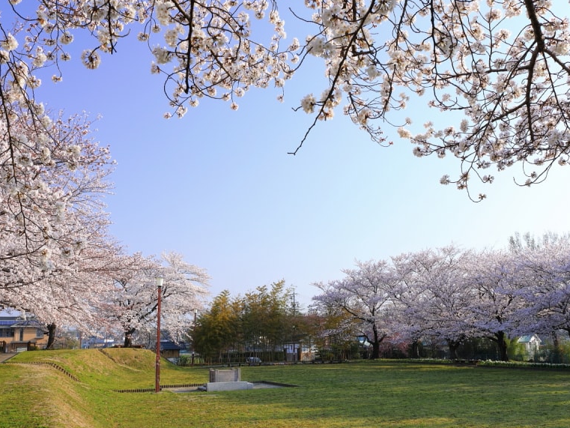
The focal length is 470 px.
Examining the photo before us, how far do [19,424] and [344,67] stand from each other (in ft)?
20.2

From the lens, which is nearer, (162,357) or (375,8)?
(375,8)

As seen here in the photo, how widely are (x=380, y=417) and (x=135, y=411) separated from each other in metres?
5.58

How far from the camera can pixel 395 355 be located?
38722mm

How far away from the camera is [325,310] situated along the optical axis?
40071mm

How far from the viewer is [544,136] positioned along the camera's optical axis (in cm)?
481

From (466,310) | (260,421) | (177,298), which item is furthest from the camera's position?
(177,298)

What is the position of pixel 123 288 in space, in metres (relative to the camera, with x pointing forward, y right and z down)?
(34.06, -11.56, 5.38)

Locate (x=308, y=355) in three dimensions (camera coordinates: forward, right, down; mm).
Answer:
(39084, 2017, 11834)

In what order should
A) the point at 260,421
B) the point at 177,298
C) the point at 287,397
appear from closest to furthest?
1. the point at 260,421
2. the point at 287,397
3. the point at 177,298

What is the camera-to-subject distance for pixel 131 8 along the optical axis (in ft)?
15.5

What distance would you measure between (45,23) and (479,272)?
29.4 m

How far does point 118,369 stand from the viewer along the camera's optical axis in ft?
75.6

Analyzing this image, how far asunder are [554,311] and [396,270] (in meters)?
15.9

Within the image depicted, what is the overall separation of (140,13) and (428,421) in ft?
27.8

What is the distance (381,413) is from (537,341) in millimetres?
47057

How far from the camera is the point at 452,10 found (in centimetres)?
402

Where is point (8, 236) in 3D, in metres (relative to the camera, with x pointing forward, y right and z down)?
(10.60, -6.09, 0.50)

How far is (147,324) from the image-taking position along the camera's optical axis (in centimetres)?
3449

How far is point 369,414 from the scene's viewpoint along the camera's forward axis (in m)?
9.94

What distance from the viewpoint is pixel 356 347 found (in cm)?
3723

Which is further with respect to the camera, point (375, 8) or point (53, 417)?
point (53, 417)

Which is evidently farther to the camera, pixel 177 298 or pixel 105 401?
pixel 177 298
